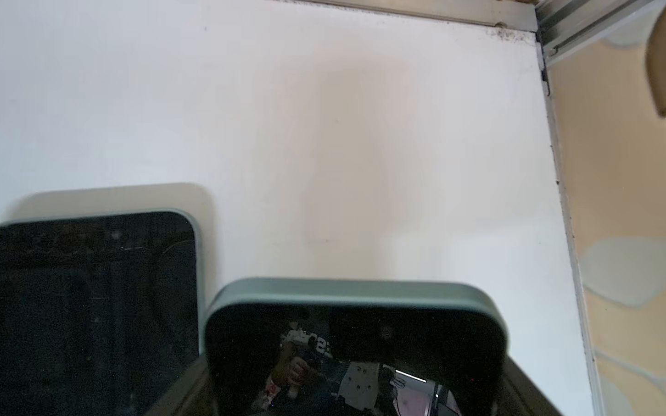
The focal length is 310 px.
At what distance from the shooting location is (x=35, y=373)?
12.0cm

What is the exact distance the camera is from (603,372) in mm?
243

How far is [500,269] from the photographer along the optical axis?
17.5 cm

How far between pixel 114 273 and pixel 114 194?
31 mm

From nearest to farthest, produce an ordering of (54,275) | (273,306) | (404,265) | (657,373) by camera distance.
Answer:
(273,306) < (54,275) < (404,265) < (657,373)

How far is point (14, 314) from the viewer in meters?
0.119

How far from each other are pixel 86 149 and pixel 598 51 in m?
0.330

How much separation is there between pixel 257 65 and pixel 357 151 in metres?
0.064

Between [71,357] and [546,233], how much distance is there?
0.771 ft

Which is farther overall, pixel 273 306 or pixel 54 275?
pixel 54 275

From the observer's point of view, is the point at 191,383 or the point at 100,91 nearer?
the point at 191,383

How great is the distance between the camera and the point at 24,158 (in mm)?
128

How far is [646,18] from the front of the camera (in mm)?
184

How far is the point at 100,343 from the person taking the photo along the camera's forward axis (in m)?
0.124

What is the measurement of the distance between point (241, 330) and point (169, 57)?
0.412 feet

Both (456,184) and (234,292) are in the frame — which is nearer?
(234,292)

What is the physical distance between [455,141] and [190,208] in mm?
143

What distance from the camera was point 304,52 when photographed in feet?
0.512

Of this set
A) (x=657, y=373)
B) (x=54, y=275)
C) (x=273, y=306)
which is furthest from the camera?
(x=657, y=373)

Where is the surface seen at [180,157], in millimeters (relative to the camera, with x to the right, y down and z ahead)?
(-67, -22, 140)

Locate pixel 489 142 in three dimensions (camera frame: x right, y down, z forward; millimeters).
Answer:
(96, -38, 179)

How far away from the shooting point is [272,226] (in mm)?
148

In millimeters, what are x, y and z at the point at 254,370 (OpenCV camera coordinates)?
(-18, 36, 79)
